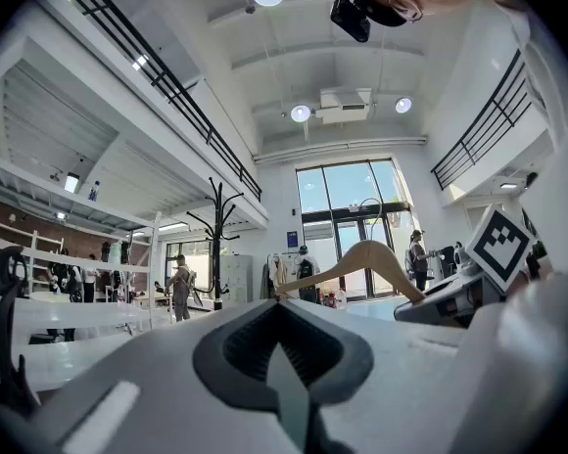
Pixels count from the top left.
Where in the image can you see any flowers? No flowers in this image.
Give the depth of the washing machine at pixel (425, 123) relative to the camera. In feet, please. Not in view.
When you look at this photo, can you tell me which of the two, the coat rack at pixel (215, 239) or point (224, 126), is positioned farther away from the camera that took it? point (224, 126)
